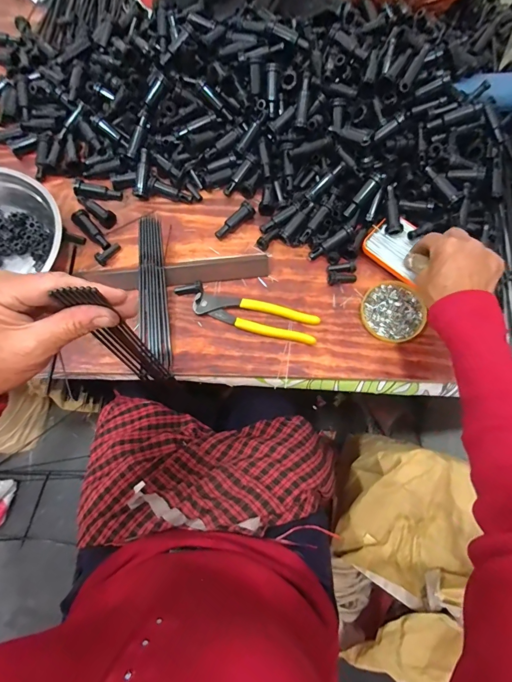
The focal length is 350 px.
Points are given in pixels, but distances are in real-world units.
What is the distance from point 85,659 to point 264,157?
0.577m

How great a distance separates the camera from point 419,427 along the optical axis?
3.559 ft

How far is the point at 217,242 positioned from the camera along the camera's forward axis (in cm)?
50.9

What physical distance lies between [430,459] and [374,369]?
27.0cm

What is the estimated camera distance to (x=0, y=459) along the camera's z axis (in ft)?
3.791

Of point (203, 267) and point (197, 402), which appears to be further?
point (197, 402)

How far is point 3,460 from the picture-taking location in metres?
1.132

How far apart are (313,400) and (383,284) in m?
0.727

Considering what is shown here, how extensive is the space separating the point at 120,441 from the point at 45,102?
0.572 meters

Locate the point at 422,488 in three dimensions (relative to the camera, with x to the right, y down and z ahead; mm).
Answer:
(297, 263, 624)

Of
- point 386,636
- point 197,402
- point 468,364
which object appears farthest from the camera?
point 197,402

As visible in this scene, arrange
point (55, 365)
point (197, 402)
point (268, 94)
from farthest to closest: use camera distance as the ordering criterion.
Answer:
point (197, 402) > point (268, 94) > point (55, 365)

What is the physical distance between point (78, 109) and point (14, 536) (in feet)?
3.851

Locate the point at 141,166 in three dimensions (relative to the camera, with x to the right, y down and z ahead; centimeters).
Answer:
(-16.6, -25.5, 51.0)

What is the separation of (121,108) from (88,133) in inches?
2.48

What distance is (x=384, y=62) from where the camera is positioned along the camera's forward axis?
503mm

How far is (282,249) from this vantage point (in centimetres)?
50.6

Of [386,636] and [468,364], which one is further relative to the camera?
[386,636]

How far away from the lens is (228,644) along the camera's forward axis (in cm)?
24.2

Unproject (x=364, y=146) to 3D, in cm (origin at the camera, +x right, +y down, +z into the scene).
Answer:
(14.6, -26.3, 47.3)

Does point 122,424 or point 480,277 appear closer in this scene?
point 480,277

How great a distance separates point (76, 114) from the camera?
0.538m

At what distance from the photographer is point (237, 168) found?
53.6cm
